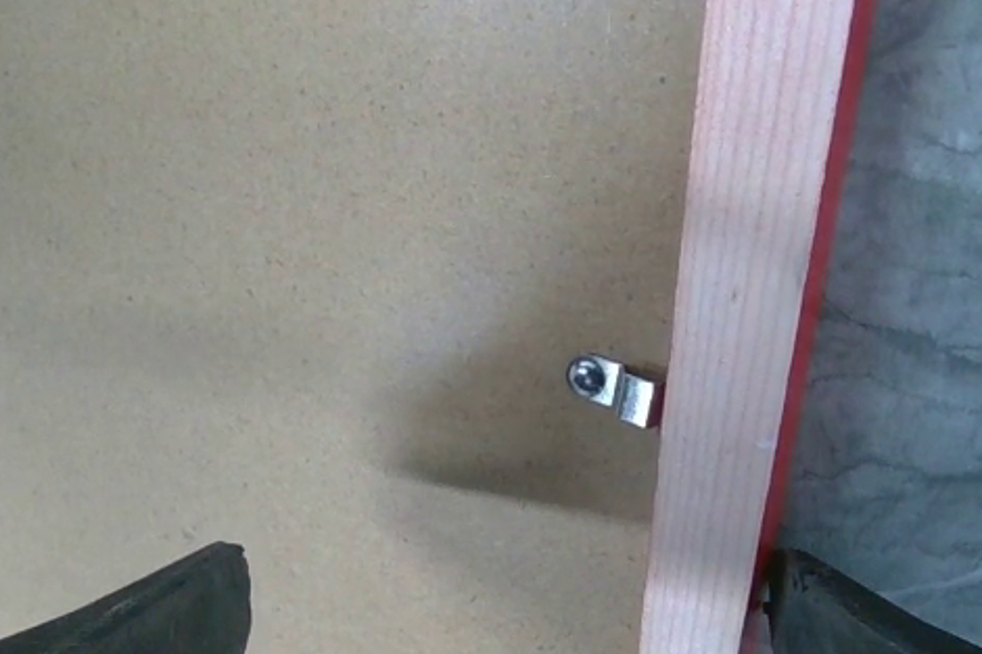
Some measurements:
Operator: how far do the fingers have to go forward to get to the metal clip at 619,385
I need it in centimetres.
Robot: 1.9
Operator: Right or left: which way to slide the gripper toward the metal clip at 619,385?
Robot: right
